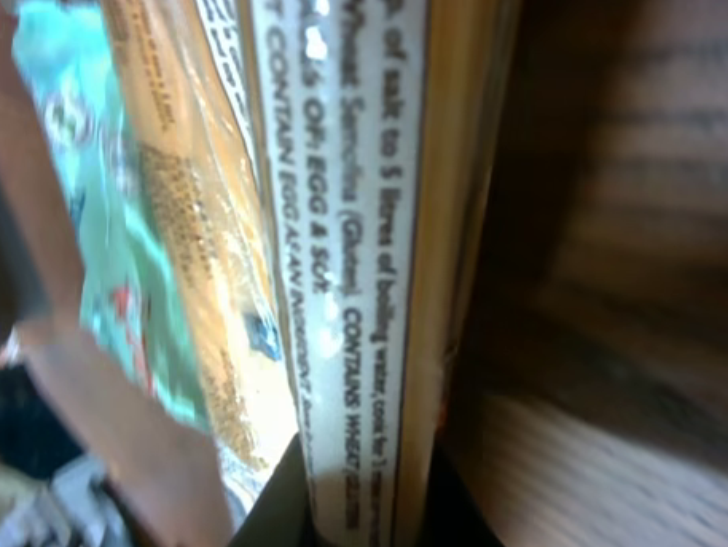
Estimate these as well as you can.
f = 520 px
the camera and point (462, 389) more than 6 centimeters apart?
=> yes
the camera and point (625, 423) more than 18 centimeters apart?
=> no
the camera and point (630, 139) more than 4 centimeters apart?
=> yes
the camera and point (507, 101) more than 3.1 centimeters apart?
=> yes
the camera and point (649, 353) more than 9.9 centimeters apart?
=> no
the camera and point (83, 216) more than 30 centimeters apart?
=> no
